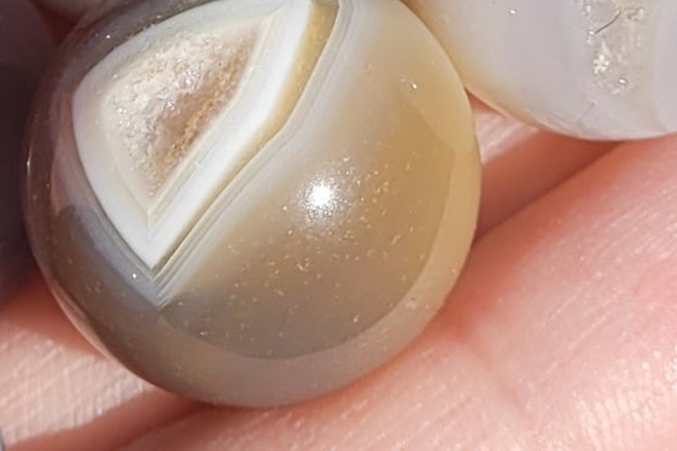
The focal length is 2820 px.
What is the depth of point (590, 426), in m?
0.152
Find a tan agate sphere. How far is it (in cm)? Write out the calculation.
Location: (252, 177)
Endpoints: (44, 271), (459, 87)
Size in pixels = √((459 − 44)² + (271 − 87)²) = 454 px
Real size ≈ 2.3 cm
Depth = focal length × real size / size in pixels = 2820 × 2.3 / 454 = 14.3 cm
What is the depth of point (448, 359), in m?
0.155
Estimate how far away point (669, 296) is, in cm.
15.4
